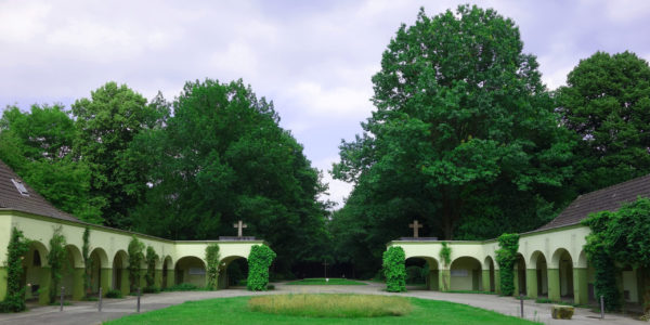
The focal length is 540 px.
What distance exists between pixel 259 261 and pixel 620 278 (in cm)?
2115

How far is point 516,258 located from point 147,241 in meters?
21.1

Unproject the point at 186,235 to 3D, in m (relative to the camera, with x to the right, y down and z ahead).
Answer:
(-11.11, 5.88, 43.75)

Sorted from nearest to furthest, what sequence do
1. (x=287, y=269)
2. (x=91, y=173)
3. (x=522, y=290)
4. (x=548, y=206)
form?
(x=522, y=290) < (x=548, y=206) < (x=91, y=173) < (x=287, y=269)

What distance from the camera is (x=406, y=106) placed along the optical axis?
39.2 m

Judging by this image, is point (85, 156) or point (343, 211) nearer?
point (85, 156)

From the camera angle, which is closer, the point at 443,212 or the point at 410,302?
the point at 410,302

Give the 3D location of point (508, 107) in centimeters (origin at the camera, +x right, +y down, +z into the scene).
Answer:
(1296, -386, 3841)

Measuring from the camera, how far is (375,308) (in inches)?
703

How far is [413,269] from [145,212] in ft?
81.4

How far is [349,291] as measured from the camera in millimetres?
30719

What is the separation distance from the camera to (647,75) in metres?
38.9

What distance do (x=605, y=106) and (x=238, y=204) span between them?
28.5 meters

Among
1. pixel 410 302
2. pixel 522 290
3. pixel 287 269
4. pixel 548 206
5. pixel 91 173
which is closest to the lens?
pixel 410 302

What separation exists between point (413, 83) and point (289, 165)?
13539 millimetres

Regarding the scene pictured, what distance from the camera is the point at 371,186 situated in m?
39.5

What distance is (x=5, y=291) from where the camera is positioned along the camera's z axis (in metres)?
18.8

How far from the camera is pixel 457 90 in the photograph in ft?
122

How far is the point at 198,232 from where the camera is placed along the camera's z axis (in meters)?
42.6

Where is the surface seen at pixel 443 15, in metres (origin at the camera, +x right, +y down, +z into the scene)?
(8.67, -10.72, 39.75)

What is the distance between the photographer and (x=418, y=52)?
39.6 metres

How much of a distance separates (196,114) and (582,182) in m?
29.4
